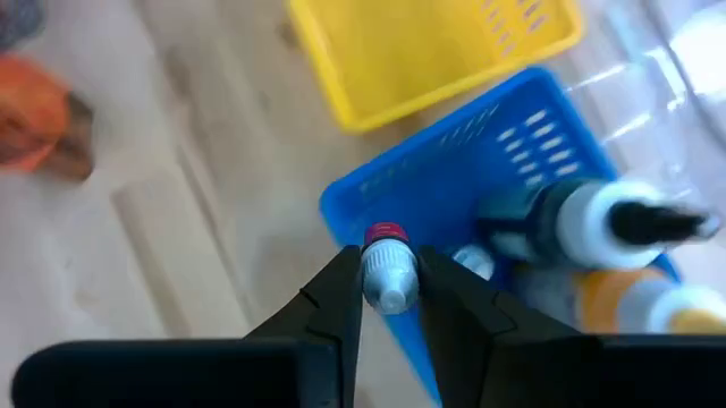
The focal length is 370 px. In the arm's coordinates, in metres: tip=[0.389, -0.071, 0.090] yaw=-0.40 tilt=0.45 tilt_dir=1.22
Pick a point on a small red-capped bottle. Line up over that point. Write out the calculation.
Small red-capped bottle: pixel (387, 272)
Spot straight below the gripper: (395, 265)
Offset right in the image ≈ -0.003 m
Offset up in the image ≈ 0.000 m
Image right, in the arm's axes = (cos(yaw), sin(yaw)) = (cos(-0.40), sin(-0.40)) = (0.921, -0.389)
Image up, in the arm's axes = (-sin(yaw), cos(yaw)) = (0.389, 0.921)
Move = offset right × image right + offset up × image up = -0.003 × (0.921, -0.389) + 0.000 × (0.389, 0.921) = (-0.003, 0.001) m
Target = tip + move = (0.389, -0.071) + (-0.003, 0.001) = (0.386, -0.070) m
Length of the move = √((-0.003)² + 0.001²) = 0.003 m
Already lined up (within 0.02 m)? 0.003 < 0.02, so yes
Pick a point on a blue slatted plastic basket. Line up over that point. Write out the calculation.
Blue slatted plastic basket: pixel (477, 170)
Spot straight below the gripper: (395, 265)
Offset right in the image ≈ 0.053 m
Offset up in the image ≈ 0.045 m
Image right, in the arm's axes = (cos(yaw), sin(yaw)) = (cos(-0.40), sin(-0.40)) = (0.921, -0.389)
Image up, in the arm's axes = (-sin(yaw), cos(yaw)) = (0.389, 0.921)
Move = offset right × image right + offset up × image up = 0.053 × (0.921, -0.389) + 0.045 × (0.389, 0.921) = (0.066, 0.021) m
Target = tip + move = (0.389, -0.071) + (0.066, 0.021) = (0.455, -0.050) m
Length of the move = √(0.066² + 0.021²) = 0.069 m
Already lined up (within 0.02 m)? 0.069 ≥ 0.02, so no
